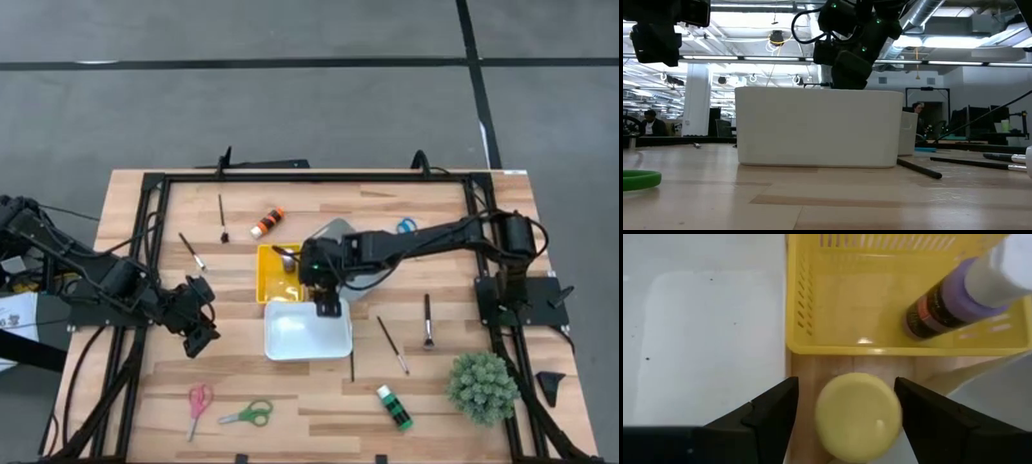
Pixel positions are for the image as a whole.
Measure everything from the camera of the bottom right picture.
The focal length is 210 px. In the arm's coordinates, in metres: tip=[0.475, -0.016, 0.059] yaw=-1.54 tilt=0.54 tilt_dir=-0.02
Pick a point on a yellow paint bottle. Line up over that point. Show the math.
Yellow paint bottle: pixel (858, 416)
Where the gripper would land: (847, 385)
Error right in the picture ≈ -0.001 m
Error up in the picture ≈ -0.011 m
Picture right, in the arm's axes = (cos(yaw), sin(yaw)) = (cos(-1.54), sin(-1.54)) = (0.031, -1.000)
Picture up, in the arm's axes = (-sin(yaw), cos(yaw)) = (1.000, 0.031)
Move = error right × picture right + error up × picture up = -0.001 × (0.031, -1.000) + (-0.011) × (1.000, 0.031) = (-0.011, 0.001) m
Target = tip + move = (0.475, -0.016) + (-0.011, 0.001) = (0.464, -0.015) m
Length of the move = √((-0.011)² + 0.001²) = 0.011 m
Lined up before the move (within 0.02 m)? 0.011 < 0.02, so yes
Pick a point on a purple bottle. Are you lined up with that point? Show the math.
Purple bottle: pixel (955, 298)
Where the gripper would land: (847, 385)
Error right in the picture ≈ 0.057 m
Error up in the picture ≈ 0.047 m
Picture right, in the arm's axes = (cos(yaw), sin(yaw)) = (cos(-1.54), sin(-1.54)) = (0.031, -1.000)
Picture up, in the arm's axes = (-sin(yaw), cos(yaw)) = (1.000, 0.031)
Move = error right × picture right + error up × picture up = 0.057 × (0.031, -1.000) + 0.047 × (1.000, 0.031) = (0.049, -0.056) m
Target = tip + move = (0.475, -0.016) + (0.049, -0.056) = (0.524, -0.072) m
Length of the move = √(0.049² + (-0.056)²) = 0.074 m
Lined up (within 0.02 m)? 0.074 ≥ 0.02, so no
